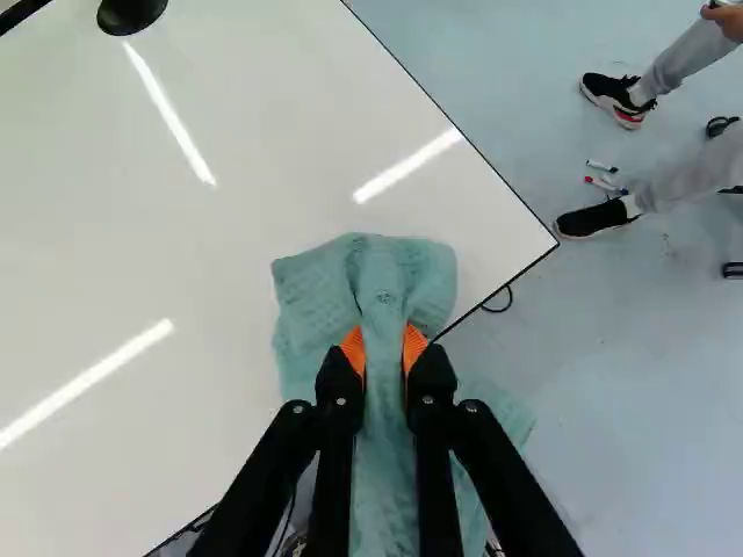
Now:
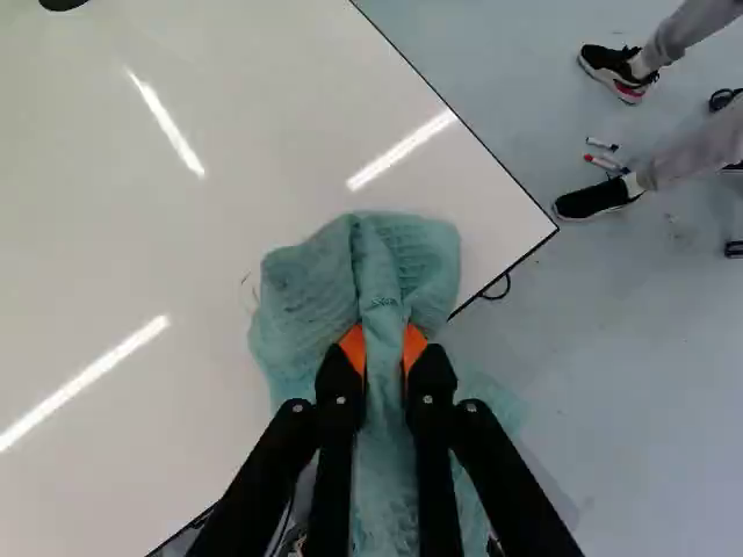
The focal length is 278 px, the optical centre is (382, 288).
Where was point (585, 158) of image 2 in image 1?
[585, 179]
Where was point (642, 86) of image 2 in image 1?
[641, 113]
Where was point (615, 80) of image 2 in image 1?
[615, 107]
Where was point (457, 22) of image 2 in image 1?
[466, 50]
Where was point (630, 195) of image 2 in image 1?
[629, 216]
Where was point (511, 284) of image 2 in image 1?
[513, 298]
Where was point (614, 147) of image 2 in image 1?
[613, 170]
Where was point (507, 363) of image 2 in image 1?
[508, 375]
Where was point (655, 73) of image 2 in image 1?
[653, 101]
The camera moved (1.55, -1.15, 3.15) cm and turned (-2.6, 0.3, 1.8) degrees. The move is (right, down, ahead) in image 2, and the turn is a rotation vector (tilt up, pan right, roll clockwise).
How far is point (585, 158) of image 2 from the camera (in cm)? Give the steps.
Same point in image 1: (585, 179)
Lens distortion: small
With the camera's turn undone = (585, 179) rotated by (2.6, -0.3, -1.8) degrees = (583, 158)
Disparity in x = 583 − 585 = -2 px, too small to triangulate
Estimated depth ≈ 106.9 cm
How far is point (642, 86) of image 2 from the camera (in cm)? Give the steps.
Same point in image 1: (641, 113)
Lens distortion: too large to triangulate
Estimated depth ≈ 104.0 cm
